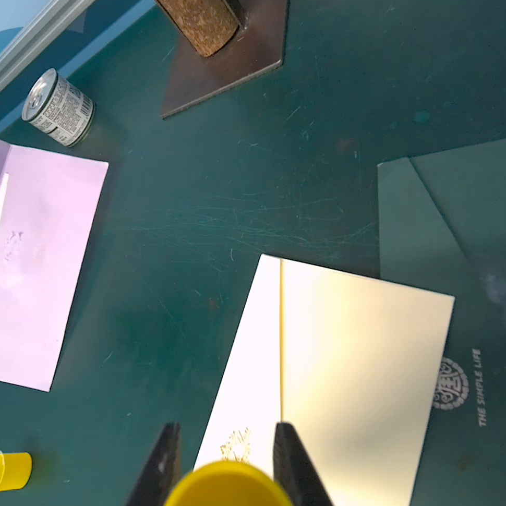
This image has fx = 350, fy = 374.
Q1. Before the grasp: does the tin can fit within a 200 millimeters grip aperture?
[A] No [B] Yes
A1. [B] Yes

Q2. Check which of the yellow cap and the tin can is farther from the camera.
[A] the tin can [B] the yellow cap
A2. [A] the tin can

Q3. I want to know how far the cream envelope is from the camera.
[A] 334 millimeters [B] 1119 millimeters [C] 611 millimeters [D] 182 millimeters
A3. [D] 182 millimeters

